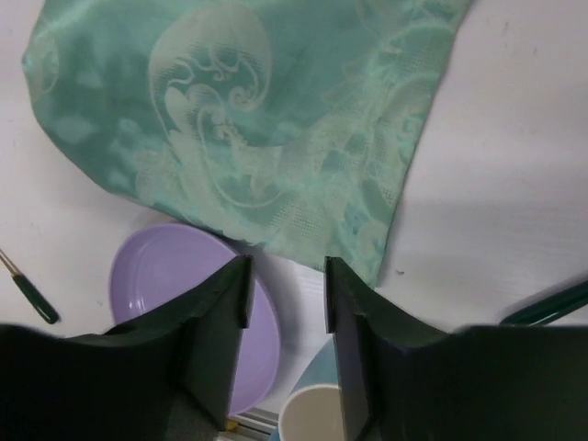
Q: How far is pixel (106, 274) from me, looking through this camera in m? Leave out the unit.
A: 0.406
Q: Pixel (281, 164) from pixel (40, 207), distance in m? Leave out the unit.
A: 0.325
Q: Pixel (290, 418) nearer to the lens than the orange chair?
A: No orange chair in this image.
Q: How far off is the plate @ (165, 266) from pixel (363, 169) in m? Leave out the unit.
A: 0.221
